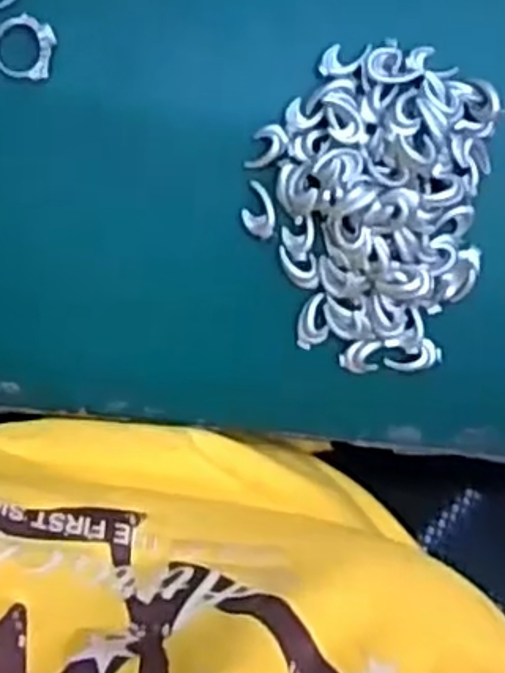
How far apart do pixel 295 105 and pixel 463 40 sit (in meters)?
0.07

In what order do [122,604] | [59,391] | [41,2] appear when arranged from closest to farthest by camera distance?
1. [122,604]
2. [41,2]
3. [59,391]

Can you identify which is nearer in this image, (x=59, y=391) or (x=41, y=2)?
(x=41, y=2)

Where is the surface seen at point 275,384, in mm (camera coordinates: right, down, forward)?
(8, 16, 351)

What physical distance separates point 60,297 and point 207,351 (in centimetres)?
5.9

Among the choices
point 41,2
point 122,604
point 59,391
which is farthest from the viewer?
point 59,391

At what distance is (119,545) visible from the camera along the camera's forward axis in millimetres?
261

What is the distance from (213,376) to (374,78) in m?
0.12

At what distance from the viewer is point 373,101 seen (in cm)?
31.8

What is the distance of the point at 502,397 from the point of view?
0.35 metres

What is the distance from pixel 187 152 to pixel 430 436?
13.9cm

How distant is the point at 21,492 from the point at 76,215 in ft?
0.36

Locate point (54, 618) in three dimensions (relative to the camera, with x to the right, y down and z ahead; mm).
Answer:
(-49, 67, 236)

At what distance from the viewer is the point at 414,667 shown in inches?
9.84

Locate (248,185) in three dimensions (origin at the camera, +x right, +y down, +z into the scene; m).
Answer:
(-0.001, -0.055, 0.330)

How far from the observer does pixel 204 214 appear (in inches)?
13.13

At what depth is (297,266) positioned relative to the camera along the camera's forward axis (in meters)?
0.34

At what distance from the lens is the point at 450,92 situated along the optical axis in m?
0.32

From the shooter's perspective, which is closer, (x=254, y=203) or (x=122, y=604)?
(x=122, y=604)

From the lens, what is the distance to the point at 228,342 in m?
0.34

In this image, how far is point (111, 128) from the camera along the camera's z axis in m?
0.33

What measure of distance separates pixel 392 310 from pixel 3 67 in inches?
6.50
